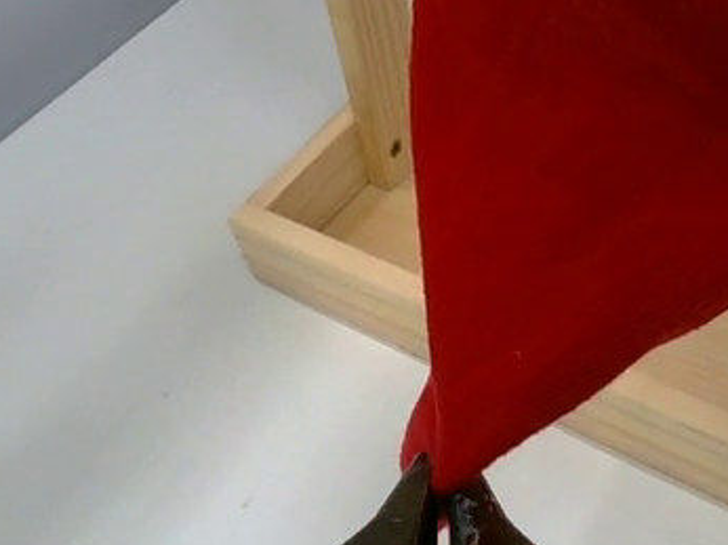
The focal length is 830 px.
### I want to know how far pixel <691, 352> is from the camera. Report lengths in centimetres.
Roughly 39.6 centimetres.

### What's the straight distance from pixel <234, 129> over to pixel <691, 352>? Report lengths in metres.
Roughly 0.350 metres.

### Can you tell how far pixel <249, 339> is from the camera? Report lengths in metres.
Roughly 0.465 metres.

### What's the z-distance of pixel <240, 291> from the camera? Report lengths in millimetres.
Roughly 491 millimetres.

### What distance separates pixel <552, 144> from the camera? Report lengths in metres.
Roughly 0.107 metres.

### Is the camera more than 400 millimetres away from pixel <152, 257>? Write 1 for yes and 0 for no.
1

